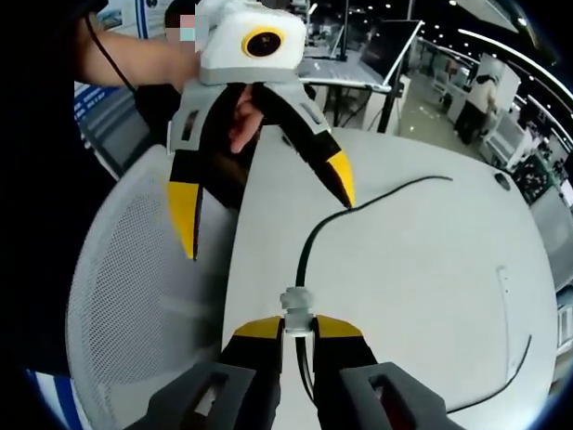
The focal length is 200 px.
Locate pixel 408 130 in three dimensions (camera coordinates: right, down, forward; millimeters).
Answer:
(1535, -1098, 1989)

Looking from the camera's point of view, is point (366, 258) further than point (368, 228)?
No

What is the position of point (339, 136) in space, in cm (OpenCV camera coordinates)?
(14.0, -21.2, 48.3)

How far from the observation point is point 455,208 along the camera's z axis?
34.2cm

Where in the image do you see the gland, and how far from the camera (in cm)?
(298, 310), 10.9 cm

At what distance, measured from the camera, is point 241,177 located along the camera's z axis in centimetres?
63.7

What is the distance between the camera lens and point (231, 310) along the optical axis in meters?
0.239

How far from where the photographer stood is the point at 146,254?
216mm

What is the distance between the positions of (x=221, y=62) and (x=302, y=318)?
0.170 metres

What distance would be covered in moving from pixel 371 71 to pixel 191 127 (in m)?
0.611

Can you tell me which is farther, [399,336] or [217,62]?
[399,336]

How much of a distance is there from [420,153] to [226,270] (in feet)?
1.917

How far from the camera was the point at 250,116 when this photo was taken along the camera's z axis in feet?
0.528

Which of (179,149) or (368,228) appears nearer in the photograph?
(179,149)

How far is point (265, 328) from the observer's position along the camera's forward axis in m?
0.085

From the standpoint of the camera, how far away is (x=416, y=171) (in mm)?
410

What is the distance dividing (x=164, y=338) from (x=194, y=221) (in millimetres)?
215

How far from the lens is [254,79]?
0.122 meters
